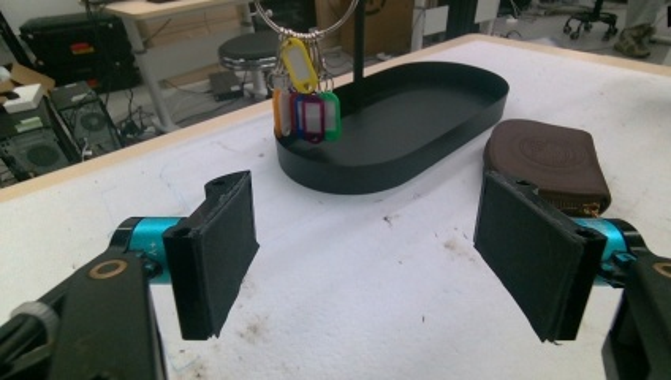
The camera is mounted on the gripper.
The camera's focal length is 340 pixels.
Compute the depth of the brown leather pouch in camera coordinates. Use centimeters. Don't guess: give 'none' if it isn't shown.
27
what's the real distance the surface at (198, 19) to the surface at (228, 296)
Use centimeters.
184
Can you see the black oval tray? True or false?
true
